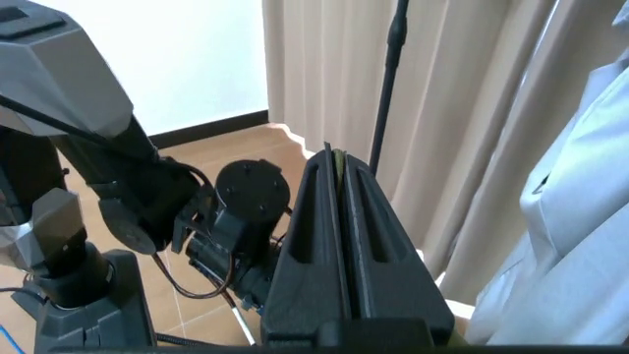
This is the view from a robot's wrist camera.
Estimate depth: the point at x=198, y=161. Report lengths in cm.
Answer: In this image, the depth of the point at x=198, y=161 is roughly 165.2 cm.
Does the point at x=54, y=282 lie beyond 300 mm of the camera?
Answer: Yes
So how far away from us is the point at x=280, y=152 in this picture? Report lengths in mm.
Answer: The camera is separated from the point at x=280, y=152 by 1660 mm.
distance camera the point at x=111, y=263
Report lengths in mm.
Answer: The estimated depth of the point at x=111, y=263 from the camera is 558 mm.
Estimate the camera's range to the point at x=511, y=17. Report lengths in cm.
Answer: The point at x=511, y=17 lies at roughly 56.9 cm from the camera.
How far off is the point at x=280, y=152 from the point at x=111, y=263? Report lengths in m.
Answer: The straight-line distance between the point at x=111, y=263 and the point at x=280, y=152 is 1.153 m.
